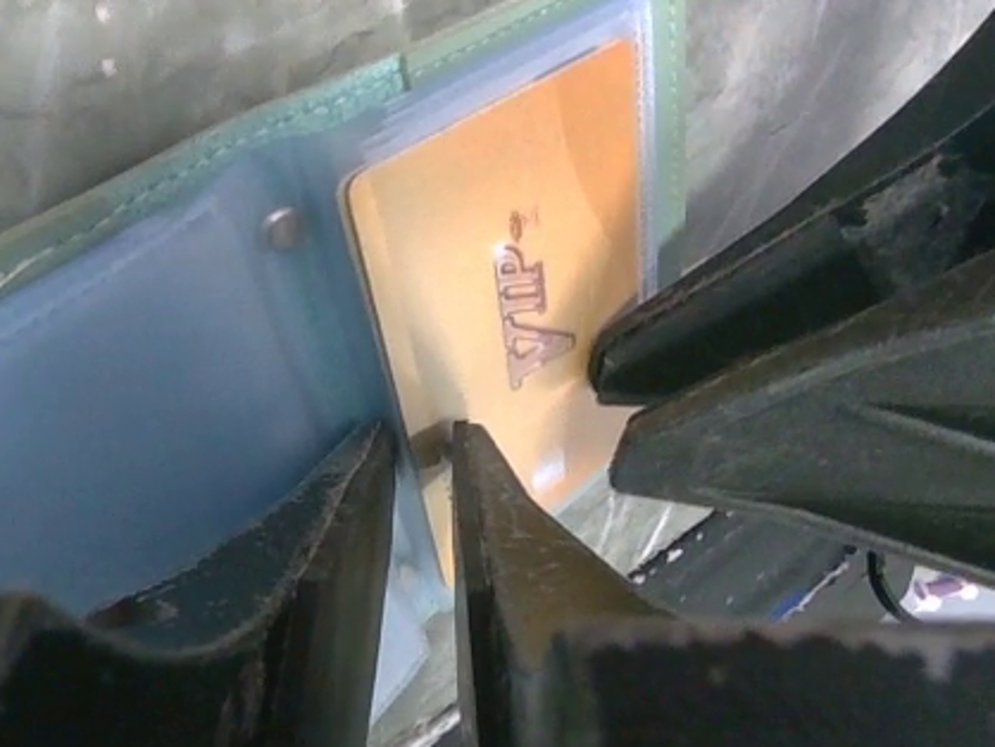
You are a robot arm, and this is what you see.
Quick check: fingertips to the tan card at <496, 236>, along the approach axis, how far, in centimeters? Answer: 3
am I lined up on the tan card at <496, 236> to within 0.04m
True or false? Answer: true
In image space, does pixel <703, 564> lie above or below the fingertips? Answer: below
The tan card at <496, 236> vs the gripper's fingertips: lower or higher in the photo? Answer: higher
